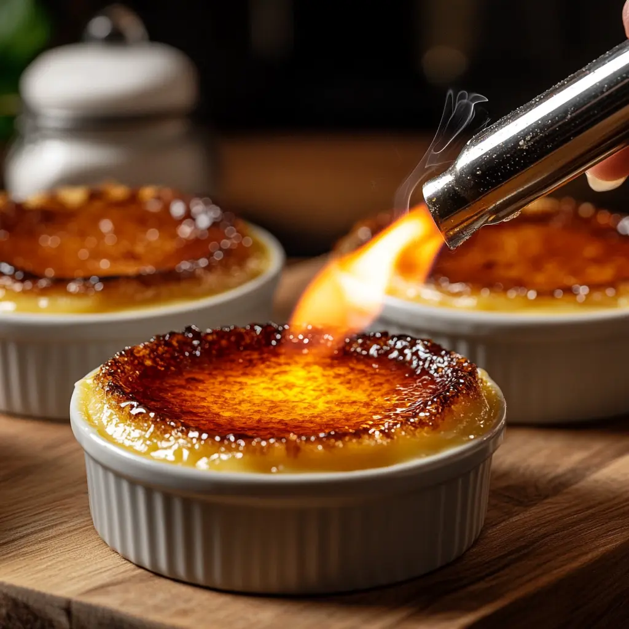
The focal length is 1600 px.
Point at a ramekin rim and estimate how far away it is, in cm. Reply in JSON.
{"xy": [281, 480], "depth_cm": 34.8}
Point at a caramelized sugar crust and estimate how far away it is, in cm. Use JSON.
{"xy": [285, 394], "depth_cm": 39.2}
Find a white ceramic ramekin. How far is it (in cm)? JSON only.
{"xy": [287, 517], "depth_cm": 35.4}
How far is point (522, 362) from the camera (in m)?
0.46
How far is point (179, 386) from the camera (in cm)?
39.5
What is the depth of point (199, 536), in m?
0.36
